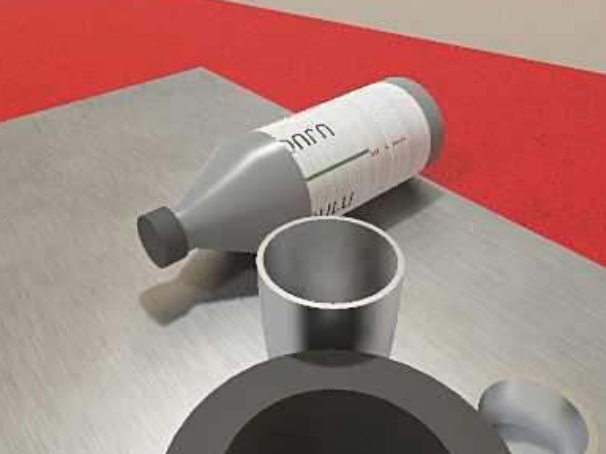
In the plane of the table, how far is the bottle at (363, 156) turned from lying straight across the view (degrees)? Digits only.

42

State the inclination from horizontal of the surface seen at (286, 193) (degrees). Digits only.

63

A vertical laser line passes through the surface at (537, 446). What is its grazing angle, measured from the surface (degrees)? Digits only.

90

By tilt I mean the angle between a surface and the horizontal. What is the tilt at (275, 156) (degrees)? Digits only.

28

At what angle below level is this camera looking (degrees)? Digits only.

36

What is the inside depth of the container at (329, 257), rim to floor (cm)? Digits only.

6.4

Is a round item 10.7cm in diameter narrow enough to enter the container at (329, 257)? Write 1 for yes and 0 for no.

0

